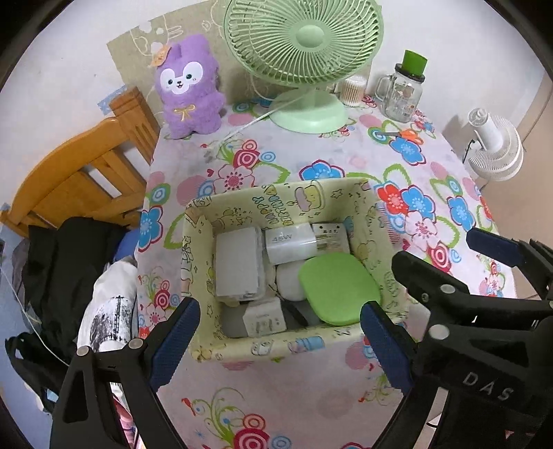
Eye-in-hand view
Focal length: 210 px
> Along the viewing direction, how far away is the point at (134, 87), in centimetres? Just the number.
28.7
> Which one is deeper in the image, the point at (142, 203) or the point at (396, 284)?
point at (142, 203)
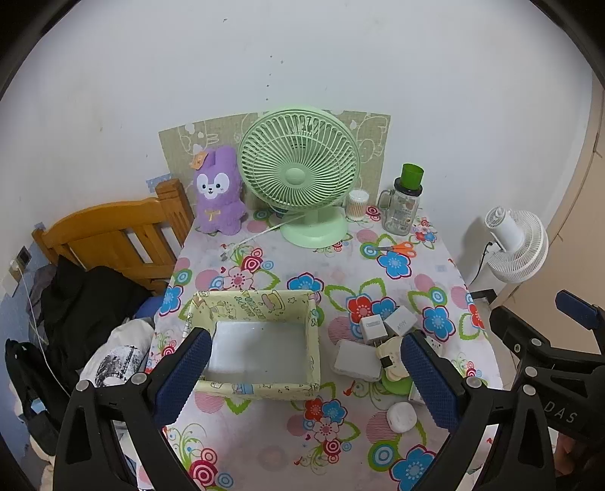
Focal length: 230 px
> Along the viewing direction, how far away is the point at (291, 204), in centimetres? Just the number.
43.4
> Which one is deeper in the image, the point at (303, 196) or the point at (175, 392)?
point at (303, 196)
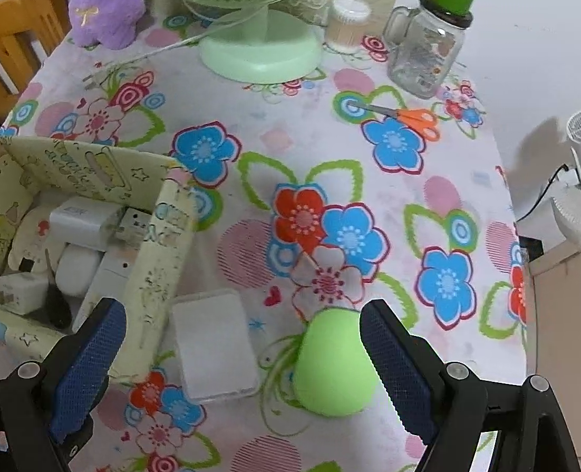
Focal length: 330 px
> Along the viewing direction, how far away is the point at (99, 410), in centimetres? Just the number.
21.5
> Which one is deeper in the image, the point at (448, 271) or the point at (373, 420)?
point at (448, 271)
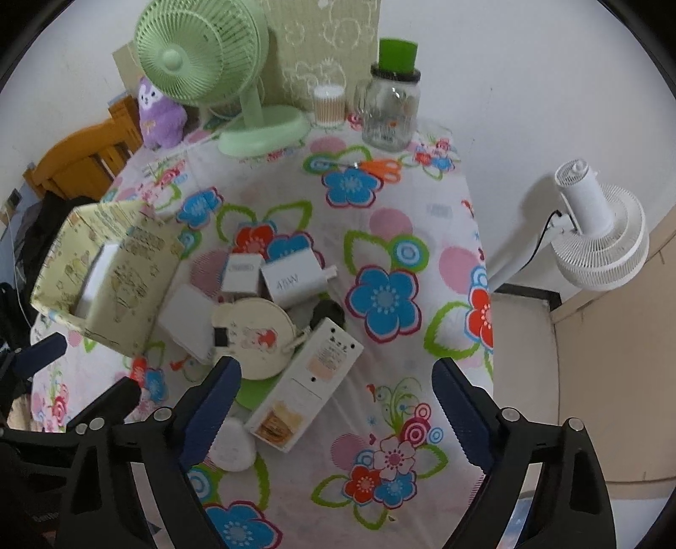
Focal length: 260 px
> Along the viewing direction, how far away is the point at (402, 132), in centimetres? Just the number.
33.3
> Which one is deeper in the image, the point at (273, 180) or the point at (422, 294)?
point at (273, 180)
